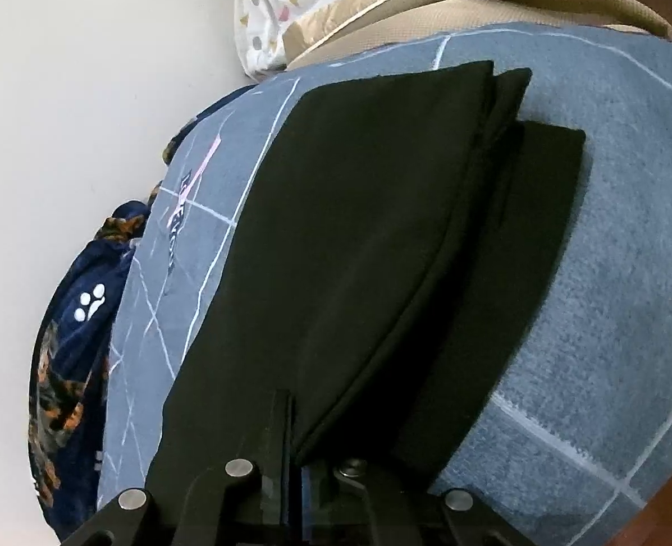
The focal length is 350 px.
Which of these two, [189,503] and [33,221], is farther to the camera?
[33,221]

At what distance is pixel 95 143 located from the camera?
1.607 feet

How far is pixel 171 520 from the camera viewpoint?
2.21 inches

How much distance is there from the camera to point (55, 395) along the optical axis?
39.6cm

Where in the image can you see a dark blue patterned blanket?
(75, 333)

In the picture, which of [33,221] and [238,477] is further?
[33,221]

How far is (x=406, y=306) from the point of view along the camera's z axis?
8.7 centimetres

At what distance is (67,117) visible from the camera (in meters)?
0.442

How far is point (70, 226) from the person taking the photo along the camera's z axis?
0.494 meters

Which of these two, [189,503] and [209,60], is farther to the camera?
[209,60]

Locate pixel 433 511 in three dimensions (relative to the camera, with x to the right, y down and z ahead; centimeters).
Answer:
(2.4, 5.4, 6.4)

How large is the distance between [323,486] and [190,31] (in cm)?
76.2

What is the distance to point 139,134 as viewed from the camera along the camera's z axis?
0.536 metres

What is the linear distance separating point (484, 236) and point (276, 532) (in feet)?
0.300

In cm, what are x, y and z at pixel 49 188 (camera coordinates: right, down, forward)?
(-50.9, -17.1, 45.3)

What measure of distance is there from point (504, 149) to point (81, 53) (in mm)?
718

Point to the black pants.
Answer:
(356, 243)

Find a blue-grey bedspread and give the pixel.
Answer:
(636, 293)

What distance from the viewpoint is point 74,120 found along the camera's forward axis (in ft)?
1.484
